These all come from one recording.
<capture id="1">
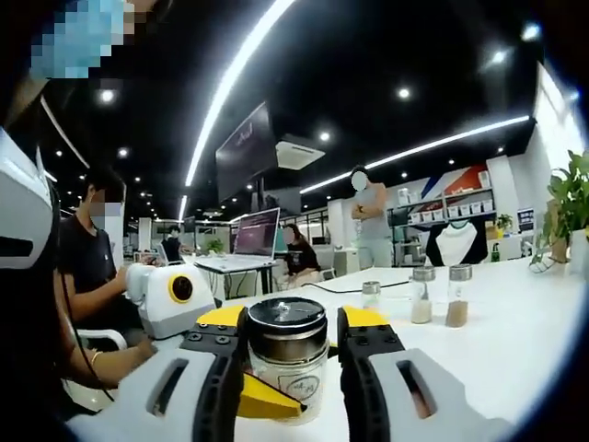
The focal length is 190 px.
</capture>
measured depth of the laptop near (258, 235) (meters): 0.95
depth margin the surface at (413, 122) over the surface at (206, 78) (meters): 1.05
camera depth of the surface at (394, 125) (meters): 2.90
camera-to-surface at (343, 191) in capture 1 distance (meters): 5.67
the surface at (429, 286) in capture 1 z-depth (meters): 0.31
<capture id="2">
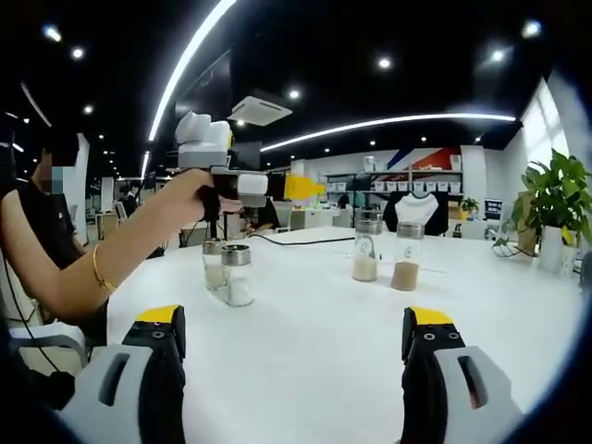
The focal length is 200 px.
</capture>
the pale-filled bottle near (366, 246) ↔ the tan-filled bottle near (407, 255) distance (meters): 0.08
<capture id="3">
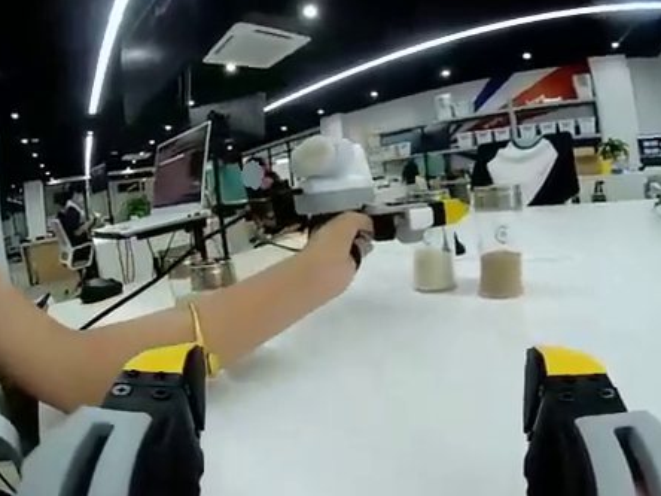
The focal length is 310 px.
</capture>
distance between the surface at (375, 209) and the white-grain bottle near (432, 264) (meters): 0.11
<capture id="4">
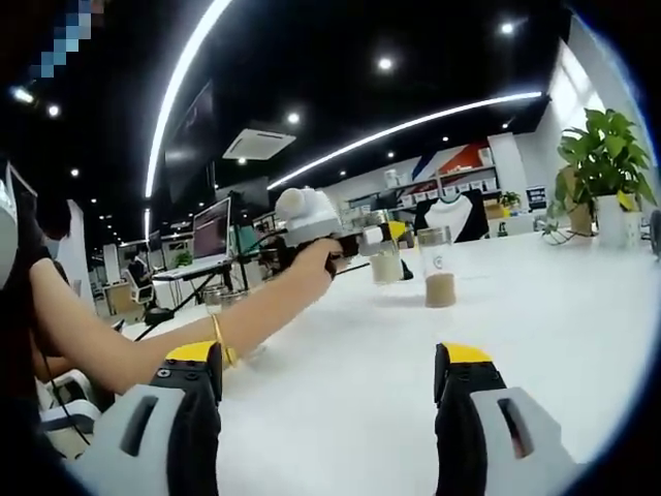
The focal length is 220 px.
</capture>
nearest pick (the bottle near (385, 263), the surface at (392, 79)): bottle near (385, 263)
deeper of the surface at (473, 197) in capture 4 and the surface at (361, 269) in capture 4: surface at (473, 197) in capture 4
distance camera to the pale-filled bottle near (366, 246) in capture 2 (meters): 0.36
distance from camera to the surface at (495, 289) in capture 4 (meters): 0.29
